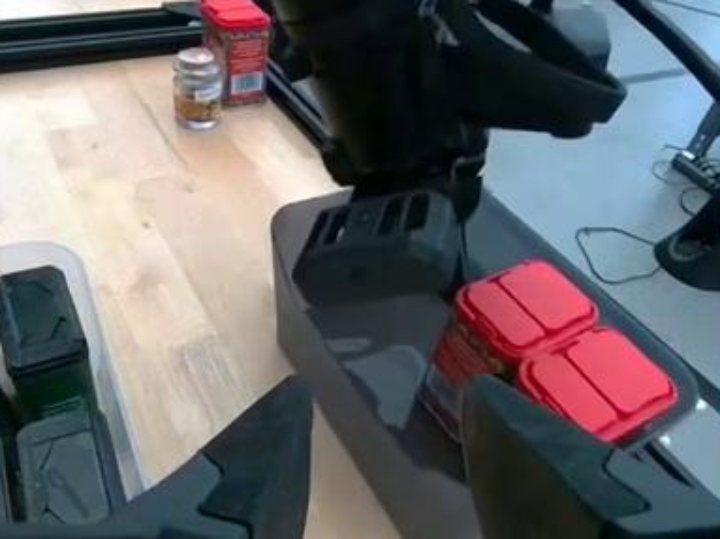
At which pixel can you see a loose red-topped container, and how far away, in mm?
[232,44], 522 mm

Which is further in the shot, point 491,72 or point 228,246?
point 228,246

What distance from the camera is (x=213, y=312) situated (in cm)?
37.6

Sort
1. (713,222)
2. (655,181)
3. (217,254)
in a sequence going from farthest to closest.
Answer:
1. (655,181)
2. (713,222)
3. (217,254)

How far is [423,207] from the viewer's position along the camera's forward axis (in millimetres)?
222

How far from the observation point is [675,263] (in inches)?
77.51

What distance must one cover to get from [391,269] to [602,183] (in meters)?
2.337

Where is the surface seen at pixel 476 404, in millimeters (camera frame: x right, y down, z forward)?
(18, 21, 94)

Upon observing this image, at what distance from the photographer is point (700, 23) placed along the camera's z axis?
12.176 feet

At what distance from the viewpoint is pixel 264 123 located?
554mm

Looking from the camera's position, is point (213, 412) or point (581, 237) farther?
point (581, 237)

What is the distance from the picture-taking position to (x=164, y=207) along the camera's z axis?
0.444m

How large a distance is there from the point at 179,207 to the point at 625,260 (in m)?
1.842

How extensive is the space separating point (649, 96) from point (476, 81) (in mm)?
3192

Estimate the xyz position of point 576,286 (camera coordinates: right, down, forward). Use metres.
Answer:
(0.111, 0.009, 0.321)

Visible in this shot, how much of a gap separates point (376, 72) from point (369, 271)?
0.079 metres

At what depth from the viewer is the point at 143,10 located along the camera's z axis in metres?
0.653

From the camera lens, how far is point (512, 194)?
2.190 meters
